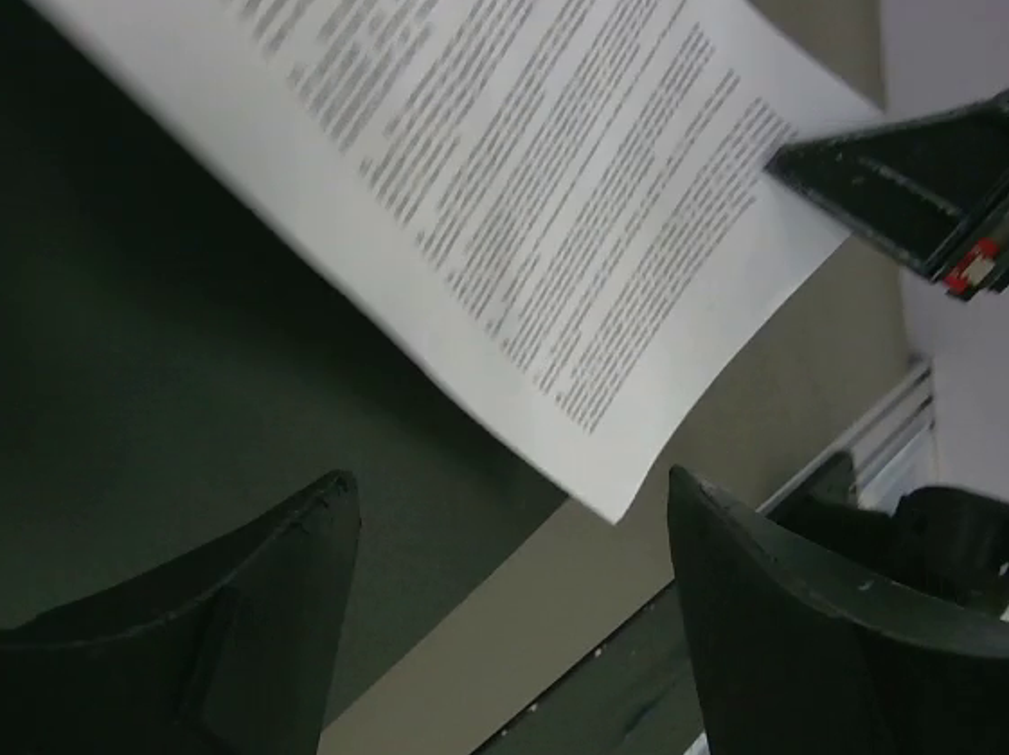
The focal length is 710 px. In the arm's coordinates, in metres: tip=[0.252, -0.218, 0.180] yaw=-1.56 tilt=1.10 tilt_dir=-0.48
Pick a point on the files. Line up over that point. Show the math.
Files: pixel (533, 182)
Going straight down, the gripper lands at: (232, 459)
Gap right in the image ~ 0.086 m
Gap up in the image ~ 0.105 m
Image right, in the arm's axes = (cos(yaw), sin(yaw)) = (cos(-1.56), sin(-1.56)) = (0.011, -1.000)
Image up, in the arm's axes = (-sin(yaw), cos(yaw)) = (1.000, 0.011)
Move = gap right * image right + gap up * image up = 0.086 * (0.011, -1.000) + 0.105 * (1.000, 0.011) = (0.106, -0.085) m
Goal = tip + move = (0.252, -0.218) + (0.106, -0.085) = (0.358, -0.303) m
Length of the move = sqrt(0.106**2 + (-0.085)**2) = 0.136 m
Lined up before moving (within 0.02 m)? 0.136 >= 0.02, so no
